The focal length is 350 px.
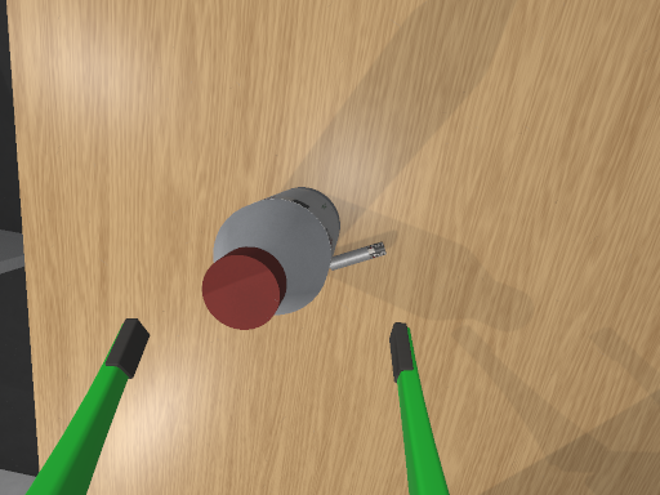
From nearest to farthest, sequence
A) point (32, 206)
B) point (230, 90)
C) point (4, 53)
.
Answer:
point (230, 90), point (32, 206), point (4, 53)

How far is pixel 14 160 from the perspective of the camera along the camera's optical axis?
4.165 feet

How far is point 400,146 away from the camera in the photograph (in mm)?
249

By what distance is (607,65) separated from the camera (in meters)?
0.23

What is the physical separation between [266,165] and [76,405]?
29.7 cm

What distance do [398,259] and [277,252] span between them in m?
0.15

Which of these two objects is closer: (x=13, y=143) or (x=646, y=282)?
(x=646, y=282)

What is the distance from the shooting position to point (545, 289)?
26.5 cm

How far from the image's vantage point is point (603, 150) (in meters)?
0.24

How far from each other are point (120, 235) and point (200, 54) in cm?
15.5

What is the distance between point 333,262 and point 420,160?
9.9 centimetres

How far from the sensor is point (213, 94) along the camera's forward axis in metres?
0.25

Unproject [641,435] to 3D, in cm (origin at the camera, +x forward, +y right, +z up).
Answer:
(28.7, 25.9, -15.6)

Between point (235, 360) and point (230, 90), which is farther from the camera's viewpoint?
point (235, 360)

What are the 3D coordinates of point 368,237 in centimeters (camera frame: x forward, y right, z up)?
(26.7, 2.9, 0.7)

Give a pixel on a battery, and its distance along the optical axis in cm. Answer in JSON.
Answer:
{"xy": [357, 255], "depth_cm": 26.0}

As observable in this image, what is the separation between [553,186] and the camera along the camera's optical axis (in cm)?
24.6

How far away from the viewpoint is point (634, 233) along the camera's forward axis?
0.25 m

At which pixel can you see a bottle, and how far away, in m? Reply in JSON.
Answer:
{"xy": [255, 272], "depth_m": 0.127}
